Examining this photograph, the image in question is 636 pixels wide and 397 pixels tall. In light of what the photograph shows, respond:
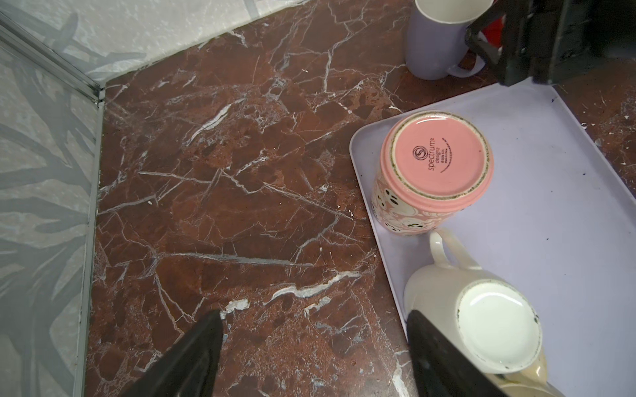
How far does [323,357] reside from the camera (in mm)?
255

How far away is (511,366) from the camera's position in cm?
14.4

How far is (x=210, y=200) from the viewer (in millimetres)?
339

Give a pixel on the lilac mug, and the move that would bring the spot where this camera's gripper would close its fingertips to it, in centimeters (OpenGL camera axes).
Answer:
(433, 45), offset (14.8, 23.1, -18.8)

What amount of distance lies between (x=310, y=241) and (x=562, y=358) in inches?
10.89

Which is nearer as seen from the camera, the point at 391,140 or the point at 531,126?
the point at 391,140

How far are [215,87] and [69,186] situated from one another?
323 mm

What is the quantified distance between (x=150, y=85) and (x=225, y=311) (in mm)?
425

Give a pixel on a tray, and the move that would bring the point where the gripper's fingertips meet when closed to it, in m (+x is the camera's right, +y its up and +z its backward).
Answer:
[551, 172], offset (0.282, 0.079, -0.173)

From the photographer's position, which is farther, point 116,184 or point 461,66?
point 116,184

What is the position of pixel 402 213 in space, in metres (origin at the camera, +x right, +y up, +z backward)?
(0.079, -0.014, -0.204)

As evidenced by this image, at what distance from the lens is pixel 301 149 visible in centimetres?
33.7

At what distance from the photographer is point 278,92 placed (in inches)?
14.80

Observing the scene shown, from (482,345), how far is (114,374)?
1.366ft

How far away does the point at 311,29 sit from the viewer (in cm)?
40.4

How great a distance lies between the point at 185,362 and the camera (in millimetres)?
69

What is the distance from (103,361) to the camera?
0.970 ft

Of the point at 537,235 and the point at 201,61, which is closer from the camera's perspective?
the point at 537,235

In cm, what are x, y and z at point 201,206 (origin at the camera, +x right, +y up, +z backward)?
(-17.4, -1.3, -33.8)
